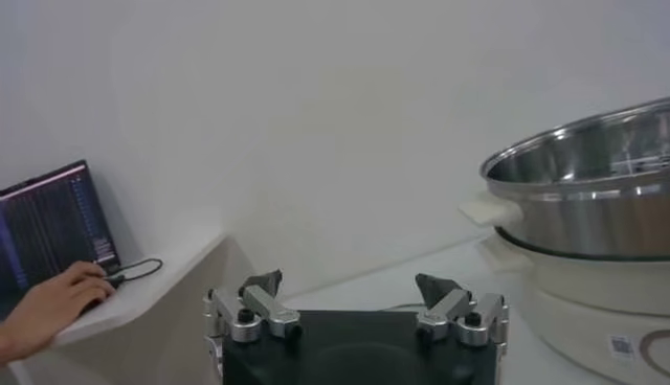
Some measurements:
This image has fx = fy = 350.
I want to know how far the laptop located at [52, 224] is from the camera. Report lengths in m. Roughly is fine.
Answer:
0.78 metres
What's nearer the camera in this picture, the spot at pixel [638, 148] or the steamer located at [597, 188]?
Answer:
the steamer located at [597, 188]
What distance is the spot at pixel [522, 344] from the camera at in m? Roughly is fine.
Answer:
0.43 metres
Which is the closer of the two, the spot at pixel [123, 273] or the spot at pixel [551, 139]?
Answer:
the spot at pixel [551, 139]
